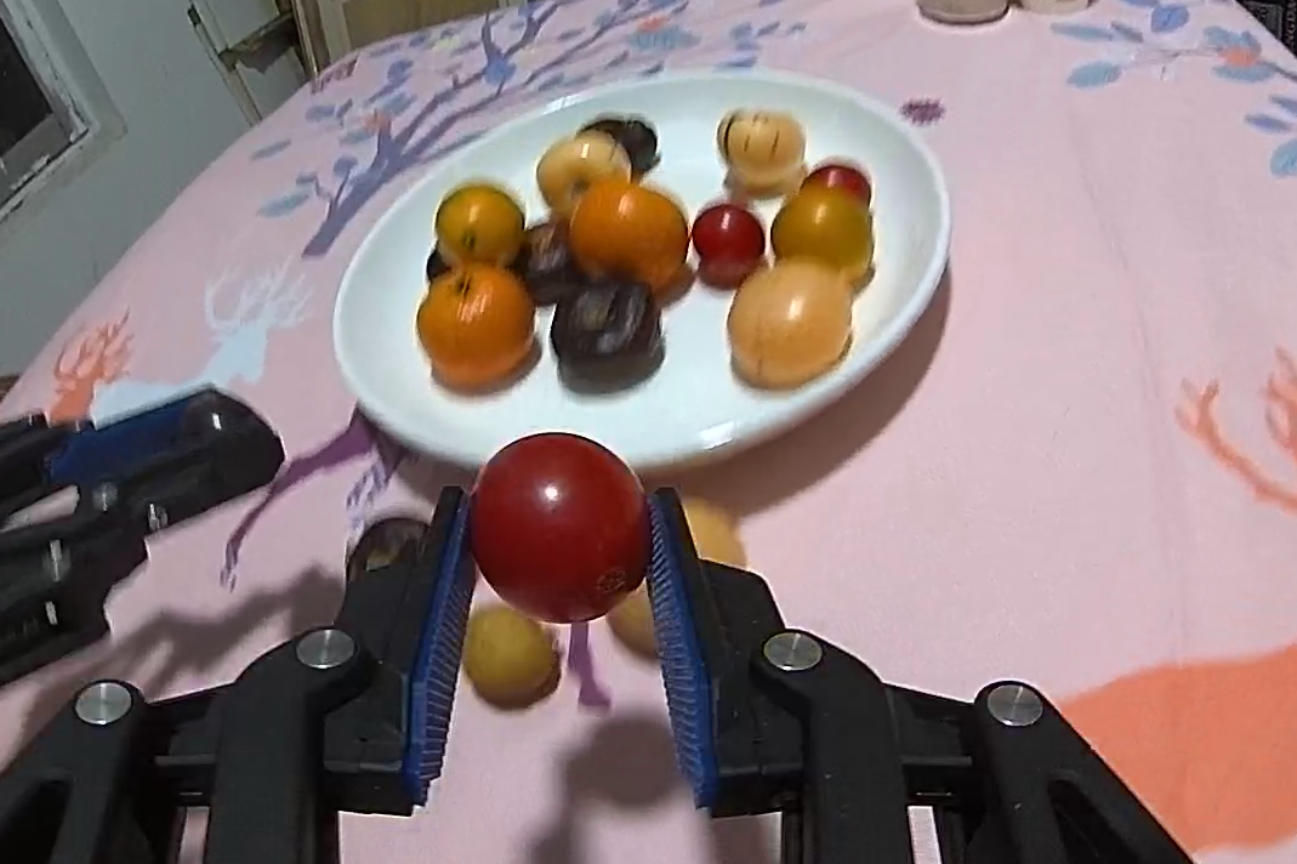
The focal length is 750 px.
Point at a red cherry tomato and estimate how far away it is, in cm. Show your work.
Pixel: (559, 526)
Edge pixels: (559, 433), (559, 621)
Apparent size = 621 - 433 = 188 px
True size ≈ 3.0 cm
Depth = focal length × true size / apparent size = 750 × 3.0 / 188 = 12.0 cm
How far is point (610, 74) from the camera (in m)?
0.500
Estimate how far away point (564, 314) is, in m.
0.271
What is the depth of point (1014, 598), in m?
0.166
